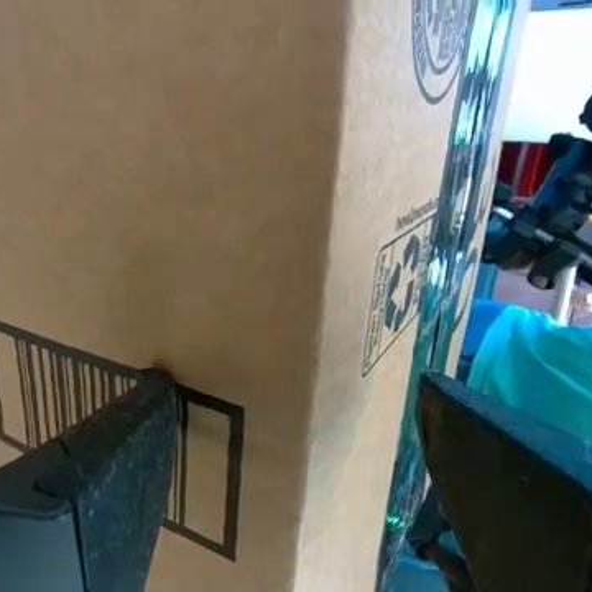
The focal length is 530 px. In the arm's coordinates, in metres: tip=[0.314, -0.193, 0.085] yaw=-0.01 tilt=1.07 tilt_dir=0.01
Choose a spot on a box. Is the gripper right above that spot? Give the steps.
Box: pixel (201, 155)
Where the gripper would land: (282, 393)
Error right in the image ≈ -0.016 m
Error up in the image ≈ 0.048 m
Image right, in the arm's axes = (cos(yaw), sin(yaw)) = (cos(-0.01), sin(-0.01)) = (1.000, -0.010)
Image up, in the arm's axes = (-sin(yaw), cos(yaw)) = (0.010, 1.000)
Move = error right × image right + error up × image up = -0.016 × (1.000, -0.010) + 0.048 × (0.010, 1.000) = (-0.016, 0.048) m
Goal = tip + move = (0.314, -0.193) + (-0.016, 0.048) = (0.298, -0.145) m
Length of the move = √((-0.016)² + 0.048²) = 0.051 m
Lined up (within 0.02 m)? 0.051 ≥ 0.02, so no
